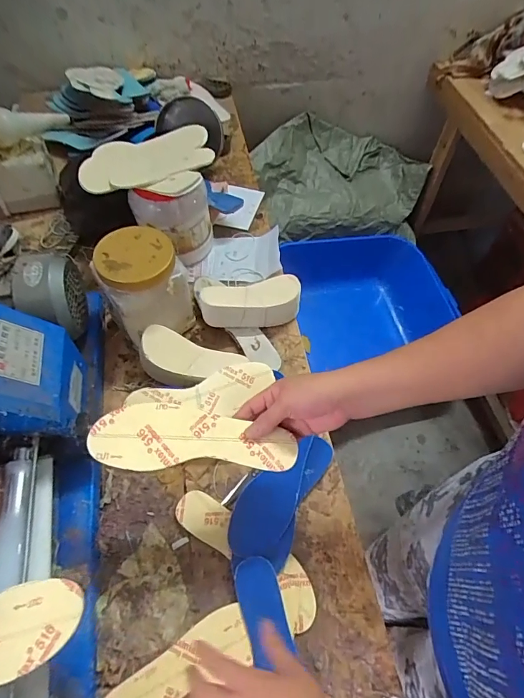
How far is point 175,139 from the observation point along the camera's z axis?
70.2cm

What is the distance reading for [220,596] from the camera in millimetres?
545

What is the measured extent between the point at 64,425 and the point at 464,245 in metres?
1.680

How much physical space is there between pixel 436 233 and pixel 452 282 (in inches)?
9.07

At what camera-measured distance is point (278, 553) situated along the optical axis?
564mm

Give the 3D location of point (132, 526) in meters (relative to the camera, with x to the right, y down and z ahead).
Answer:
(-0.183, 0.251, 0.592)

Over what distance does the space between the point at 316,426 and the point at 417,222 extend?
1.382 metres

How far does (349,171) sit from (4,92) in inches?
44.90

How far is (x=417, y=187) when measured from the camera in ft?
4.948

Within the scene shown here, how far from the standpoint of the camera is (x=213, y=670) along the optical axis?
412mm

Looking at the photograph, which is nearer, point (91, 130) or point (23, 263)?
point (23, 263)

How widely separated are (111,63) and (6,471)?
1.216m

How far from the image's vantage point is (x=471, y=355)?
41.1 cm

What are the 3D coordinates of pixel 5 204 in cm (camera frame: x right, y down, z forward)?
(-54.4, -30.7, 89.0)

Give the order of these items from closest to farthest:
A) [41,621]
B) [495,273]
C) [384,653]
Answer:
[41,621]
[384,653]
[495,273]

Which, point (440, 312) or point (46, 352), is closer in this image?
point (46, 352)

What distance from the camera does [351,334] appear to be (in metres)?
1.525

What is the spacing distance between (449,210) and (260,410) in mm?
1443

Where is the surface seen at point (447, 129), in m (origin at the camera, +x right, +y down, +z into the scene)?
(0.575, -0.681, 1.299)

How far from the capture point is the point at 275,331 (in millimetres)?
771

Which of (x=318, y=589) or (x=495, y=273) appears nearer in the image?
(x=318, y=589)

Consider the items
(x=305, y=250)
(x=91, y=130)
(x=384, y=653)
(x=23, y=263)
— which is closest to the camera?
(x=384, y=653)

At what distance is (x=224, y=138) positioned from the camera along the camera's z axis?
103.0cm
